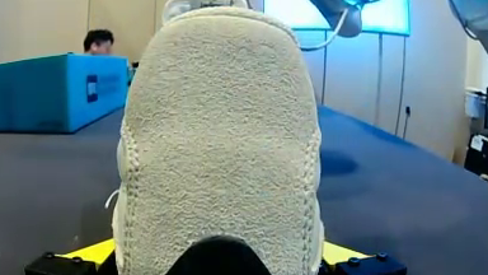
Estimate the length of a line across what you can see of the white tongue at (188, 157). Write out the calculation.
Real size ≈ 6.7 cm
Endpoints: (118, 157), (318, 157)
Size in the image = 318 - 118 = 200 px
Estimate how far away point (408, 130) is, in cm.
206.6
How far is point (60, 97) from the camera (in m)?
0.408
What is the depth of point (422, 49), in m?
1.868
